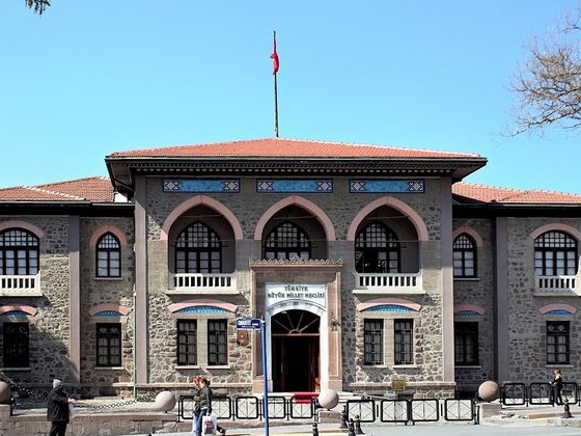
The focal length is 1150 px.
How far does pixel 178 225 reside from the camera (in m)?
40.4

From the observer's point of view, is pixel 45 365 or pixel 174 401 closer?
pixel 174 401

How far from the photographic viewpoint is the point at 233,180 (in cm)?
3971

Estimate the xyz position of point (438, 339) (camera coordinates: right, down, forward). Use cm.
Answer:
(516, 426, 4022)

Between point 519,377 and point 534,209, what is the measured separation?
20.2ft

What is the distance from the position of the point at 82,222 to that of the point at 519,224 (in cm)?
1597

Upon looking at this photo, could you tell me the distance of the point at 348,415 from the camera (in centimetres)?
2877

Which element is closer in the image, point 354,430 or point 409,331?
point 354,430

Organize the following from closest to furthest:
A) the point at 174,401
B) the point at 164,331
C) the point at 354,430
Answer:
1. the point at 354,430
2. the point at 174,401
3. the point at 164,331

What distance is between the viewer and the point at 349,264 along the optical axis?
3992cm

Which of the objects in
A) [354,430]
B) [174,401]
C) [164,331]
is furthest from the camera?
[164,331]

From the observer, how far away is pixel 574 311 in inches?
1666

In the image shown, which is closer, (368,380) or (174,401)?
(174,401)

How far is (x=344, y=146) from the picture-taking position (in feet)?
139

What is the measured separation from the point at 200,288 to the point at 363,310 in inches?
224

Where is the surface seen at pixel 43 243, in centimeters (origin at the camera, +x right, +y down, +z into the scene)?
(-878, 90, 4074)

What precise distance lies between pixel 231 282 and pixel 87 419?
12.3 meters

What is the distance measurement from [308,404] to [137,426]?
7.26 metres

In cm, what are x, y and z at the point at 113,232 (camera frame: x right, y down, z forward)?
(-640, 51, 4155)

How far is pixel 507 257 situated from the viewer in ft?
138

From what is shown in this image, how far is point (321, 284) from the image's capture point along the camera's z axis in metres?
39.6

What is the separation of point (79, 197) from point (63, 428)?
650 inches

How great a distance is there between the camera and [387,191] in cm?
4027
